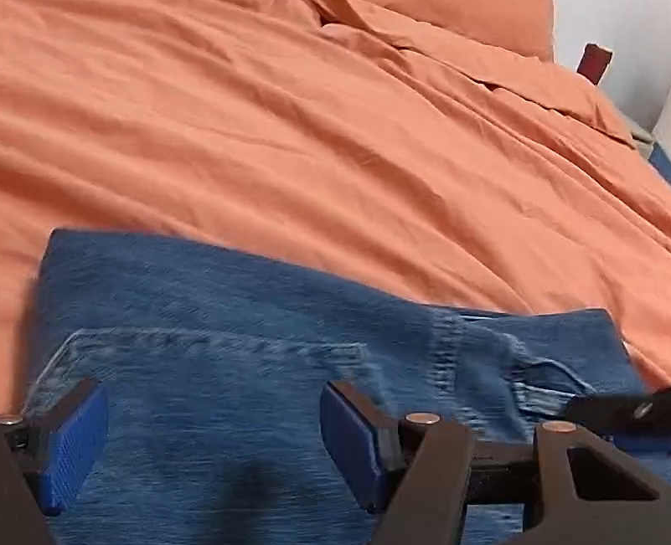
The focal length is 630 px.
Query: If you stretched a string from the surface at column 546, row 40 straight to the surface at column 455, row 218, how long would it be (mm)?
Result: I get 906 millimeters.
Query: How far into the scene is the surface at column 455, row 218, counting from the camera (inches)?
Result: It's 18.3 inches away.
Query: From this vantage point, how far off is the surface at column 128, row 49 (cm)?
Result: The surface at column 128, row 49 sits about 51.4 centimeters away.
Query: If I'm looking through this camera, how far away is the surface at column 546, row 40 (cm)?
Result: 117.7 centimeters from the camera.
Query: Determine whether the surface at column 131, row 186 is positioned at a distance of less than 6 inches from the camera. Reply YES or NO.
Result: NO
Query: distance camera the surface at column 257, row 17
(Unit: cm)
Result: Around 68.1 centimeters.
